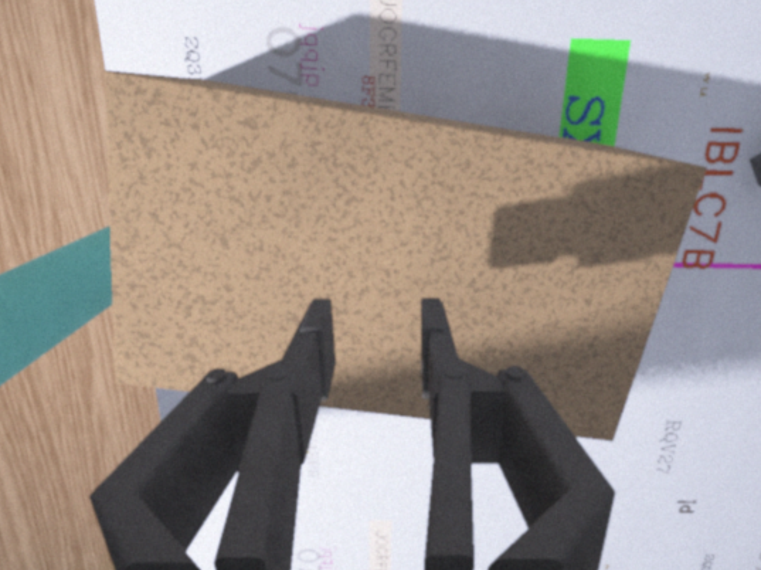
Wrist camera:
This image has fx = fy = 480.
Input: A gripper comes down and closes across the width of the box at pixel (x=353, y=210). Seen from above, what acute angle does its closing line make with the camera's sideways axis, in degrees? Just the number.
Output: 87
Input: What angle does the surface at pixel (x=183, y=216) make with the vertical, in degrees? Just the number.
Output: 90
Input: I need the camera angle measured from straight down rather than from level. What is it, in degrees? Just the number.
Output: 22
